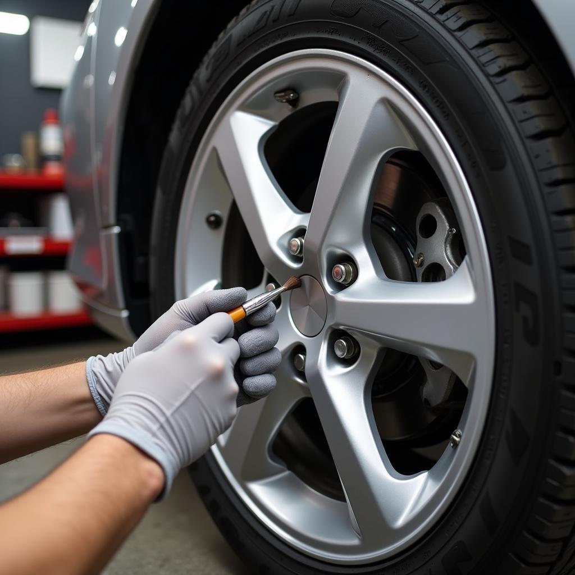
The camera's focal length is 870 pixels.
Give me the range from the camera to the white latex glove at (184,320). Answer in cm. 93.3 centimeters.
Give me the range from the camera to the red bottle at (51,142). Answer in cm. 280.2 centimeters.
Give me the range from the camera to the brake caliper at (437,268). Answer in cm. 86.3 centimeters.
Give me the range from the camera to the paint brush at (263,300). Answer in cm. 89.6 centimeters.
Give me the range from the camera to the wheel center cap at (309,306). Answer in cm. 91.8 centimeters.
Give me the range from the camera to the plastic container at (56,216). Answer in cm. 272.0 centimeters.
